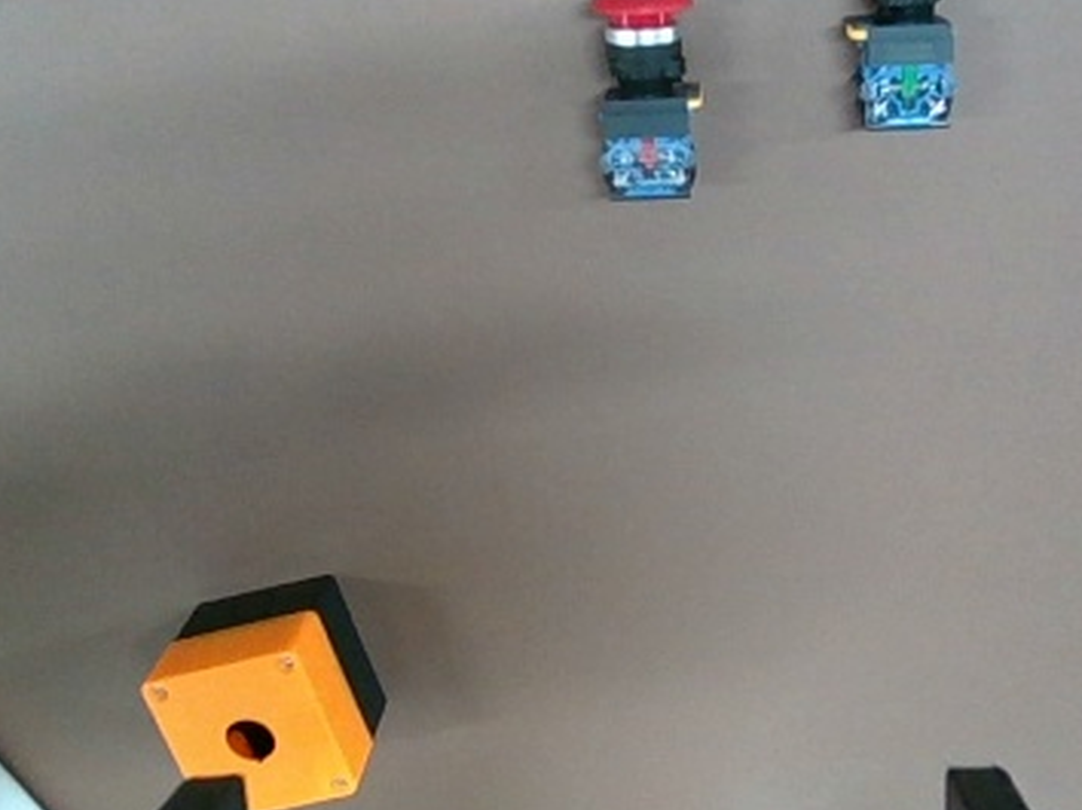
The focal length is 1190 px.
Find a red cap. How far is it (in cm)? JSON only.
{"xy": [640, 7], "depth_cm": 43.1}
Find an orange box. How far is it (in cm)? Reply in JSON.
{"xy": [264, 692], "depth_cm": 49.9}
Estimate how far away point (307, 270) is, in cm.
49.8
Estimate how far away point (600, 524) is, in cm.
53.9
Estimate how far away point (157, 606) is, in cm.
55.4
